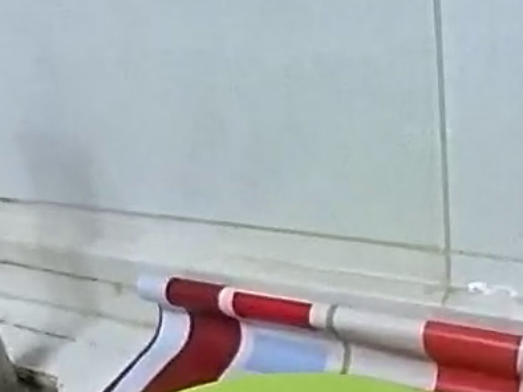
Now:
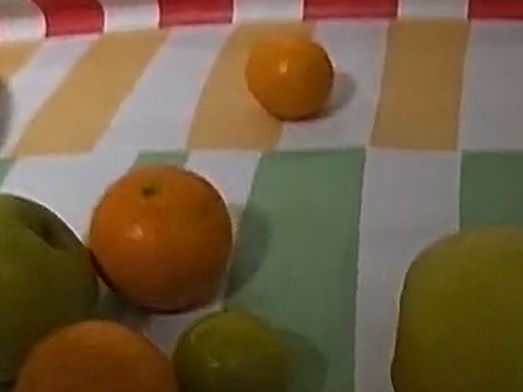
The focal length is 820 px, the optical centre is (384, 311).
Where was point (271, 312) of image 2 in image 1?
out of view
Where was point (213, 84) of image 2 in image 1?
out of view
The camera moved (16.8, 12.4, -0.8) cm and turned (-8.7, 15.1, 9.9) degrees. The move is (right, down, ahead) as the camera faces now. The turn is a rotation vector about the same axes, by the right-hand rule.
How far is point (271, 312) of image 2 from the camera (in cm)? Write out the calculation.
Same point in image 1: out of view, so can't triangulate
Depth by eye ≈ 22.6 cm
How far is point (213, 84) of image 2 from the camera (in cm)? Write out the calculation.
Same point in image 1: out of view, so can't triangulate
Depth by eye ≈ 32.2 cm
